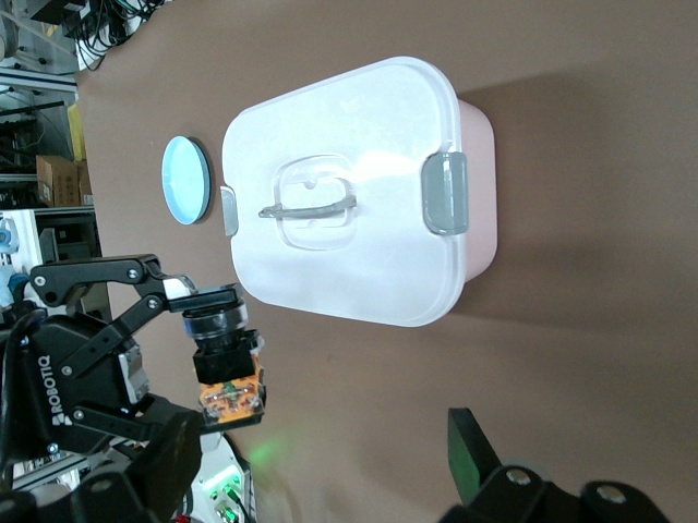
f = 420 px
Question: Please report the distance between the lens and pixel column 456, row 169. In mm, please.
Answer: 334 millimeters from the camera.

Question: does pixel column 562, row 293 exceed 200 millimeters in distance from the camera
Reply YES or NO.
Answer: YES

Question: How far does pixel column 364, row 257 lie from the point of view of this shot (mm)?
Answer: Roughly 407 millimeters from the viewpoint.

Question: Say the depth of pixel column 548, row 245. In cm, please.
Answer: Around 44.0 centimeters.

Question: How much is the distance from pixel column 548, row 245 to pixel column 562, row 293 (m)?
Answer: About 0.052 meters, straight-line.

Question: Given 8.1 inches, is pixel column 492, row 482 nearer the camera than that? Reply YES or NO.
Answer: YES

